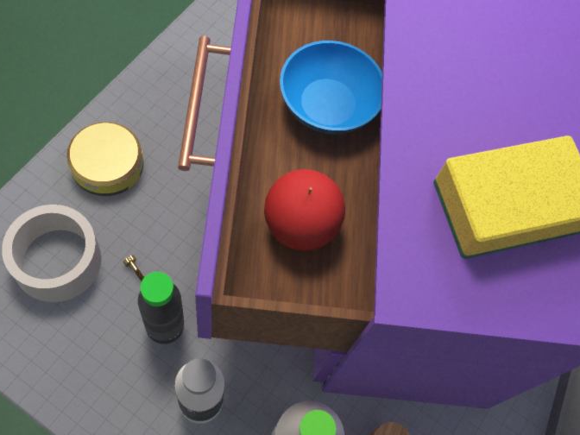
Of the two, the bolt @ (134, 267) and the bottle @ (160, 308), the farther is the bolt.
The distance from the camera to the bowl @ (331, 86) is 76.4 cm.
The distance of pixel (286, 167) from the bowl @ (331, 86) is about 10.9 cm.
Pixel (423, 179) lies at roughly 58.3 cm from the camera.
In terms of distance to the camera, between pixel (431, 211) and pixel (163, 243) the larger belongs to pixel (163, 243).
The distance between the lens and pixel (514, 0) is 67.1 cm.
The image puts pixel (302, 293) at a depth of 67.1 cm.
